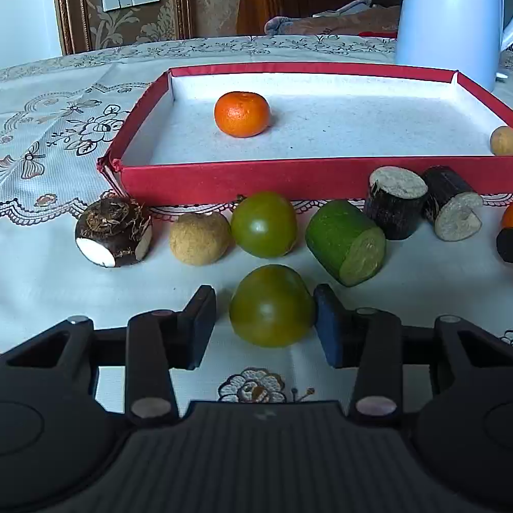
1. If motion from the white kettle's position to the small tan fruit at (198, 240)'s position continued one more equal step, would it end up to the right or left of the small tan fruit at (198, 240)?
left
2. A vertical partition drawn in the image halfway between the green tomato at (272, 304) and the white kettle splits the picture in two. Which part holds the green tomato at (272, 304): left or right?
left
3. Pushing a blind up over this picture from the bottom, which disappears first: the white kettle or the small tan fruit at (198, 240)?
the small tan fruit
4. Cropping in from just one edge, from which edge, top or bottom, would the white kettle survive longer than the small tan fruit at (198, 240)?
bottom
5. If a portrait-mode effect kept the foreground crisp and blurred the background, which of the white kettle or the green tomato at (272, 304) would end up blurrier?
the white kettle
